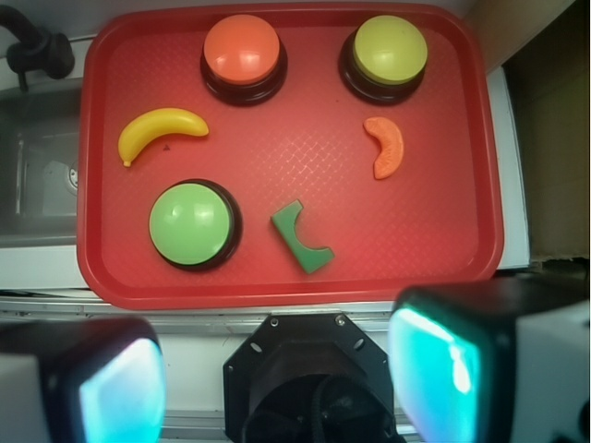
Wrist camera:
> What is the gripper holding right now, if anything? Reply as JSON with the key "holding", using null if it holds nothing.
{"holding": null}
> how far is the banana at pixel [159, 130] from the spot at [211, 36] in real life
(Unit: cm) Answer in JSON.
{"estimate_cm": 9.9}
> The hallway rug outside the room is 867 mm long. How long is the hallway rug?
The hallway rug is 867 mm long.
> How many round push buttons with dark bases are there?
There are three round push buttons.
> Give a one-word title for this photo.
Tray
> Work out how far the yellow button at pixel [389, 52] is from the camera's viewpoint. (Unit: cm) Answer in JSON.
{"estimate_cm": 27.4}
